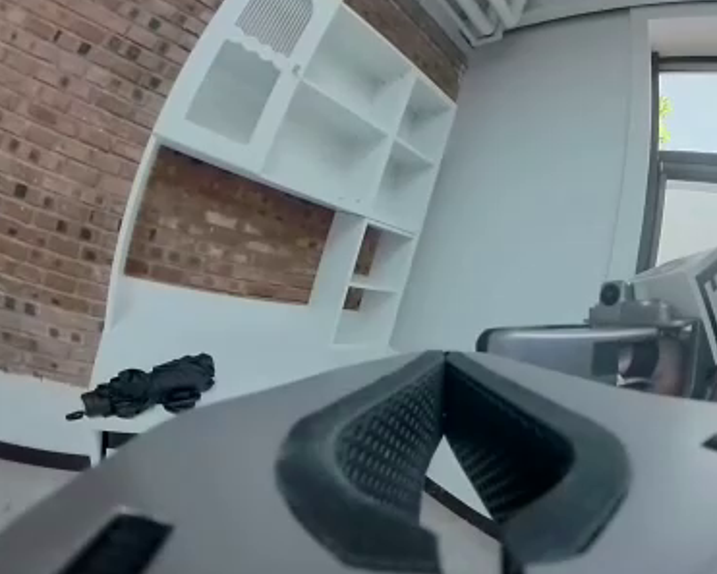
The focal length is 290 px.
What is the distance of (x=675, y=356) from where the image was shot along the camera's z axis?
109 millimetres

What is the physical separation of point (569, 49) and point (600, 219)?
3.363 ft

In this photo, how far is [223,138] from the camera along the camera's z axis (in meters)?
0.704

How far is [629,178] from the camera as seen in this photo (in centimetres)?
76.9

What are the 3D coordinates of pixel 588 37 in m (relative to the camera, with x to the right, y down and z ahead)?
(1.155, -1.293, 0.833)

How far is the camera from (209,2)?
0.737 meters

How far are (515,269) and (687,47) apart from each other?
163.0 centimetres

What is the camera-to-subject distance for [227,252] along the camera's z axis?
112.2 centimetres

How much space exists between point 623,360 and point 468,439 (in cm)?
10.9

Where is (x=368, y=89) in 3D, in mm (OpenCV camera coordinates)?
(1, -862, 1111)

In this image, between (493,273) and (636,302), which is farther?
(493,273)

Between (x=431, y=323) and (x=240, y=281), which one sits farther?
(x=431, y=323)

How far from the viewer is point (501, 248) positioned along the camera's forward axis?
1.208 m

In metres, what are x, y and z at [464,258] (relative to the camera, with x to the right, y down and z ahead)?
(0.511, -0.130, 1.350)

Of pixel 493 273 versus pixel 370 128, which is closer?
pixel 370 128

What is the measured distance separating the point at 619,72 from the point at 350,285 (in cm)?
159.3

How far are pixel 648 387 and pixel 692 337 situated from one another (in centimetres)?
4.1

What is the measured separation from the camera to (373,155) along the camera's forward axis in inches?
41.43

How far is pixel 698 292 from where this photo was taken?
0.104m

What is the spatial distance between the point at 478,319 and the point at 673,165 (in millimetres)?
1213

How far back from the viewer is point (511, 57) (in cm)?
119.9
